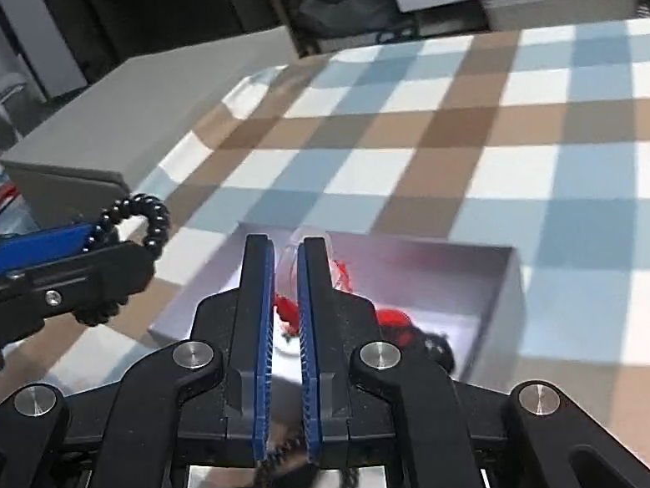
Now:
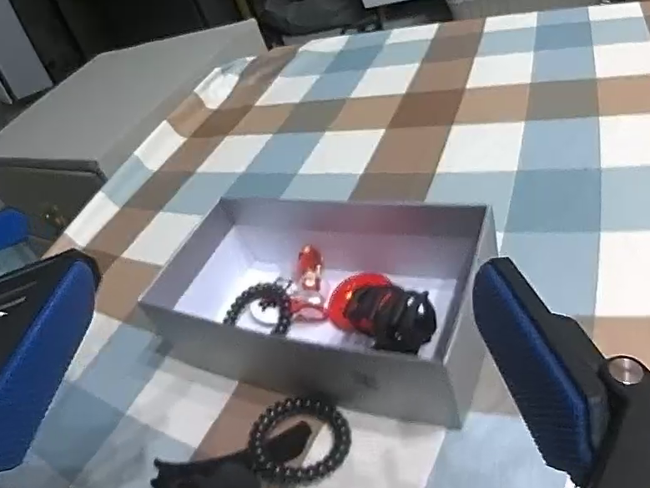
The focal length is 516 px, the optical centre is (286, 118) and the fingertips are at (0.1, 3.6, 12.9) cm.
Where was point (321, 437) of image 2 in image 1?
[327, 478]
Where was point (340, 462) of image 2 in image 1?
out of view
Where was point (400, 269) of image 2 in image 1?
[421, 304]
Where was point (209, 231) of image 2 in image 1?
[230, 252]
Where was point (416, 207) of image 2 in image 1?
[439, 245]
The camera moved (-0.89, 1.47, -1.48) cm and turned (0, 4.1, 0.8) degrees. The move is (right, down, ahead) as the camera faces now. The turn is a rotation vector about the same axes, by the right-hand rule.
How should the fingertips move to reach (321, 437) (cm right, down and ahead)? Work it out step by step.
Match in image 1: (327, 478)
Lens distortion: too large to triangulate
Depth ~ 22.7 cm
Right of the camera ~ 1.8 cm
Down from the camera ~ 16.3 cm
From the fingertips = (right, down, depth) - fingertips = (1.8, 16.3, 22.7) - (0.1, 3.6, 12.9) = (1.7, 12.7, 9.8) cm
Would the fingertips close on that exact spot? no
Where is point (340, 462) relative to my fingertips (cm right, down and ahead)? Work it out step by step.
Match in image 1: out of view, so can't triangulate
Depth ~ 20.5 cm
Right of the camera ~ 2.5 cm
Down from the camera ~ 16.4 cm
From the fingertips = (right, down, depth) - fingertips = (2.5, 16.4, 20.5) - (0.1, 3.6, 12.9) = (2.4, 12.8, 7.6) cm
Would the fingertips close on that exact spot? no
